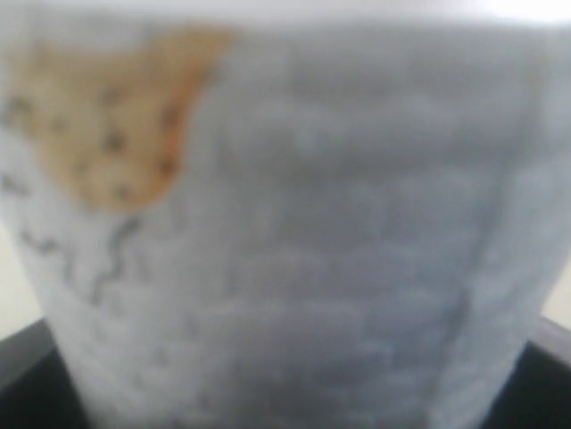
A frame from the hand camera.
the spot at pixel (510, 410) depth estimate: 6.3 centimetres.
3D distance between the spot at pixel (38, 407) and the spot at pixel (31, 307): 30.3 centimetres.
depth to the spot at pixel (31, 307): 31.2 centimetres.
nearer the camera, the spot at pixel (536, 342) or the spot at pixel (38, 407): The spot at pixel (38, 407).
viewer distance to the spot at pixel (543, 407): 5.6 centimetres.
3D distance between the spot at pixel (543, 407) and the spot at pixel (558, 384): 0.8 centimetres.
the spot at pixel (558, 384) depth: 6.2 centimetres.
